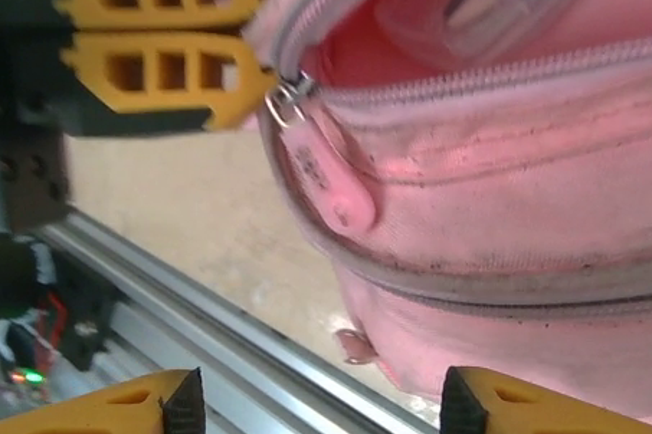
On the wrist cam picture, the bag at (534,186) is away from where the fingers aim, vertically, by 2.1 centimetres up.
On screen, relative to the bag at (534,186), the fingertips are lower.
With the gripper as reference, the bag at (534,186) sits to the right.
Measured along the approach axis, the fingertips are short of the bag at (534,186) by 3.7 centimetres.
